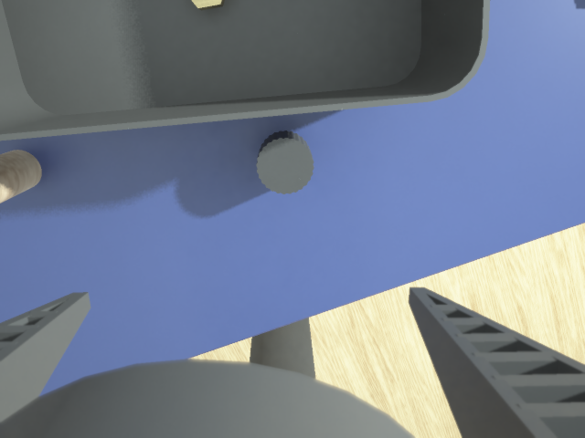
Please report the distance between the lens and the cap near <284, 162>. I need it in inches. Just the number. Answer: 9.3
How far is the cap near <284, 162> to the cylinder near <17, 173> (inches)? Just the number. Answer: 5.4
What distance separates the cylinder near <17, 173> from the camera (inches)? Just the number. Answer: 9.3
